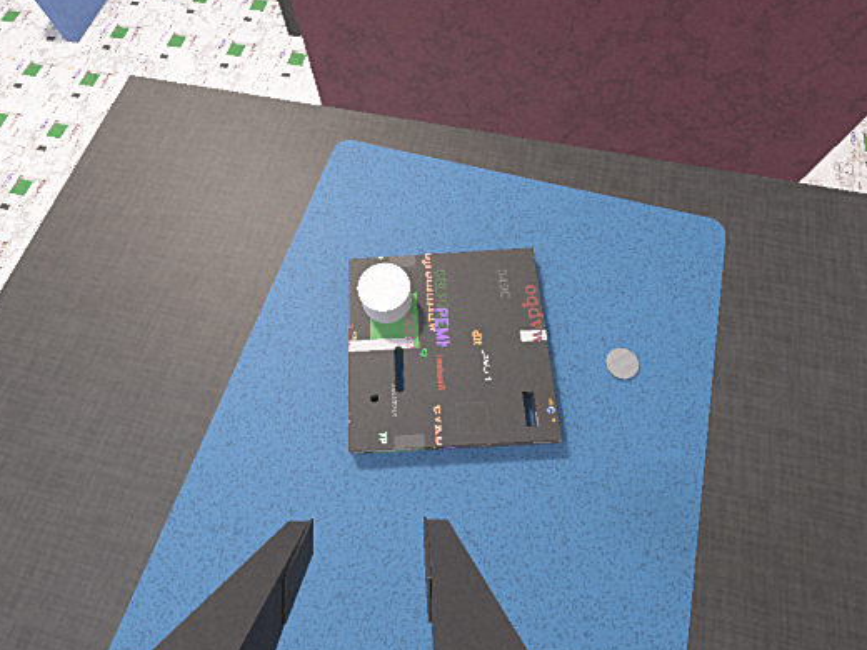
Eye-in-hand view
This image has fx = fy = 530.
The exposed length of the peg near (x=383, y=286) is 0.022 m.
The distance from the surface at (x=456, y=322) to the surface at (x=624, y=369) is 0.111 m.
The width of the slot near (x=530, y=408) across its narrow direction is 0.007 m.
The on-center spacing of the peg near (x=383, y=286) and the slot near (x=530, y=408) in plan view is 0.115 m.
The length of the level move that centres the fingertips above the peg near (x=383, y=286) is 0.142 m.
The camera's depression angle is 70 deg.
